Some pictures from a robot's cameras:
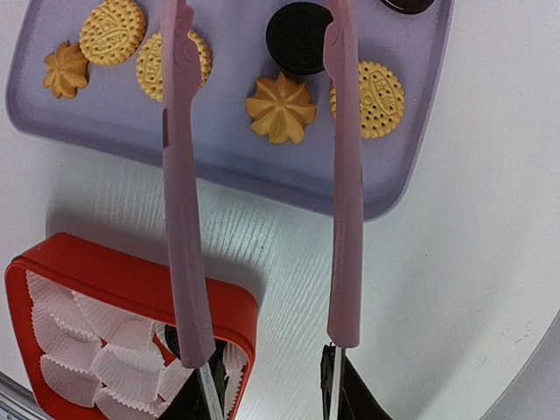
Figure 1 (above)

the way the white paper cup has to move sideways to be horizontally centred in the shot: right.
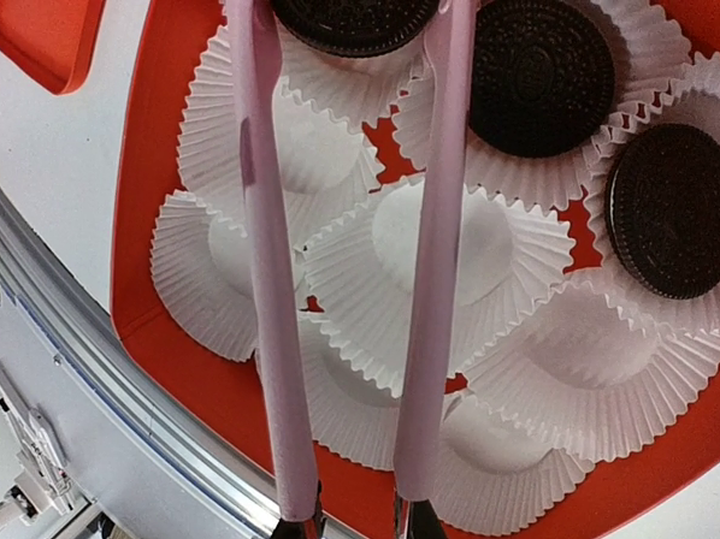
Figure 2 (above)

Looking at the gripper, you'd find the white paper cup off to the right in this shot.
